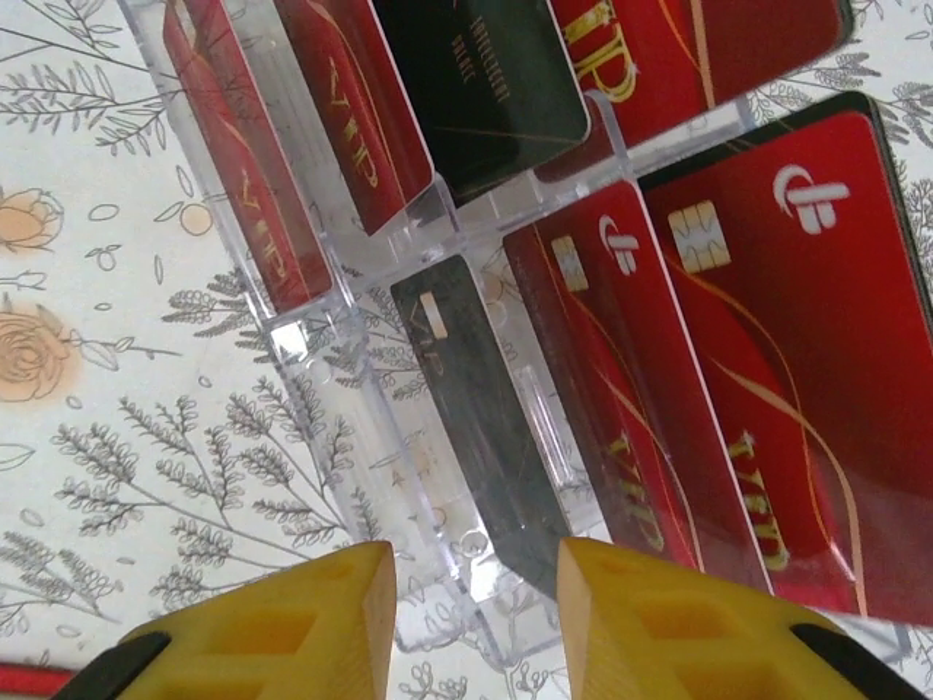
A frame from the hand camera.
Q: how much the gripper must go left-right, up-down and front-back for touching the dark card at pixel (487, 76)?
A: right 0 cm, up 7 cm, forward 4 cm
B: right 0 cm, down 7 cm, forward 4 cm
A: A
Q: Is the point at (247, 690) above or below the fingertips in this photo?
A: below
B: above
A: A
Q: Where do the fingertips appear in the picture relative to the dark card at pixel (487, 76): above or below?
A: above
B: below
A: B
